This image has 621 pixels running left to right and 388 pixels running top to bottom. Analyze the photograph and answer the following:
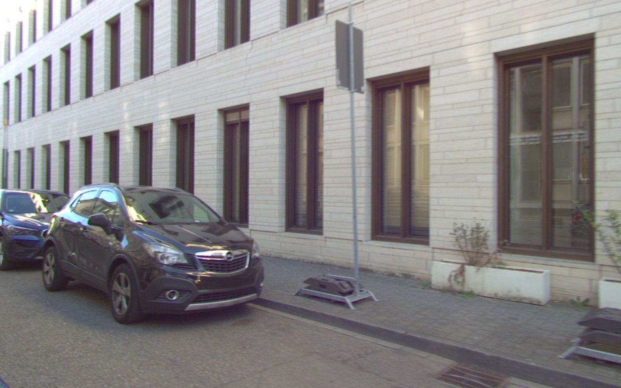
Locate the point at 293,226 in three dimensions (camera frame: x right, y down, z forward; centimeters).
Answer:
(-37, 73, 974)

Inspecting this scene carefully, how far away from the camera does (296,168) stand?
9673mm

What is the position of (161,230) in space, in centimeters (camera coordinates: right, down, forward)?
(-179, 42, 515)

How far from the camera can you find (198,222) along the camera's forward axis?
6.20 metres

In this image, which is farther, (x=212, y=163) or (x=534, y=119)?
(x=212, y=163)

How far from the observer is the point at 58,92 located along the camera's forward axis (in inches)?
760

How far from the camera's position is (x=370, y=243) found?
791 cm

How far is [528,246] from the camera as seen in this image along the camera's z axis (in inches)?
246

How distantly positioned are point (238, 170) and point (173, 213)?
3.92 m

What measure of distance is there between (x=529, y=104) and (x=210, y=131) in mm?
7690

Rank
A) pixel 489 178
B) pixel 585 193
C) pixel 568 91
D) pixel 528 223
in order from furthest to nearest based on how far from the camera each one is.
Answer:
pixel 585 193 → pixel 568 91 → pixel 528 223 → pixel 489 178

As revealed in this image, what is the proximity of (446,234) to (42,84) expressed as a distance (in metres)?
21.6

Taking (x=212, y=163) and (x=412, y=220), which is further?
(x=212, y=163)

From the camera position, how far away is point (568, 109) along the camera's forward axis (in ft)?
28.8

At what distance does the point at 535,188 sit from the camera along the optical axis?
775 cm

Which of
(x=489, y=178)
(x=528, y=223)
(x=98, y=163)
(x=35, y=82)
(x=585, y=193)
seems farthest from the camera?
(x=35, y=82)

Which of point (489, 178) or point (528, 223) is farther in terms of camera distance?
point (528, 223)

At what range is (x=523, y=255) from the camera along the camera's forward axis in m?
6.09

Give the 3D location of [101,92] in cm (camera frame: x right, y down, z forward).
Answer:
(-781, -370, 1605)

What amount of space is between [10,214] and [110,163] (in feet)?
24.5

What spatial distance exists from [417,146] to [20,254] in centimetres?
775

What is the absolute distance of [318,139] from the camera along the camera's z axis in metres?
9.29

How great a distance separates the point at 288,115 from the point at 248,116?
1469 mm
